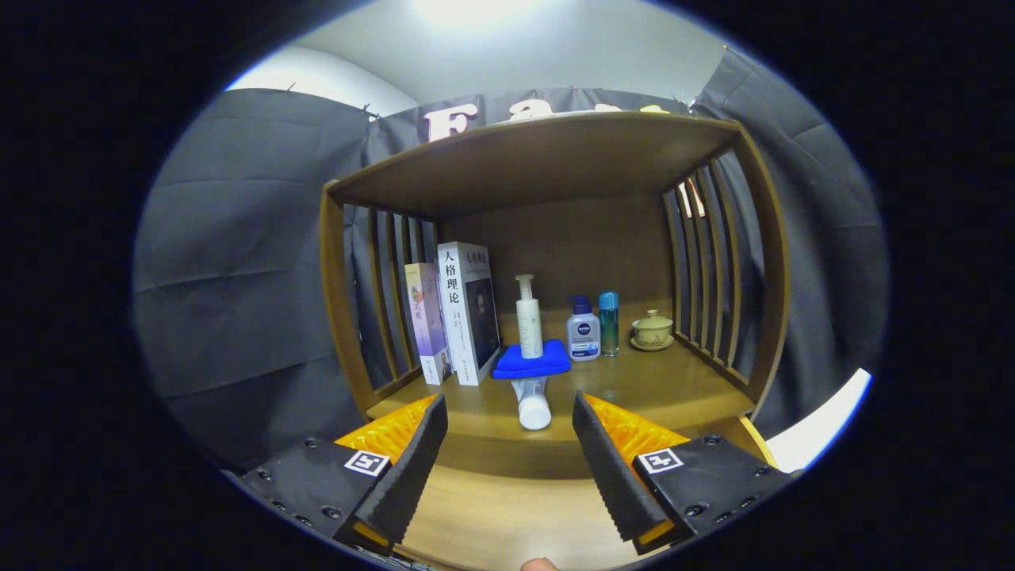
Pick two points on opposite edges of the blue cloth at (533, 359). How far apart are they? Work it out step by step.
True span: about 12.6 cm
Opposite edges: (496, 365), (566, 355)
Apparent span = sqrt((566 - 496)^2 + (365 - 355)^2) = 71 px
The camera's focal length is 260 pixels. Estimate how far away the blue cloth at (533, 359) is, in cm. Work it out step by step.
Distance = focal length * true span / apparent span = 260 * 12.6 / 71 = 46.1 cm
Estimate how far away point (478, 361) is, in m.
0.418
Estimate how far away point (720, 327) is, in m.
0.305
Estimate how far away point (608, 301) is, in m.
0.448
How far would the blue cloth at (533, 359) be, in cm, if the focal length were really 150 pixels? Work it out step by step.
Distance = focal length * true span / apparent span = 150 * 12.6 / 71 = 26.6 cm
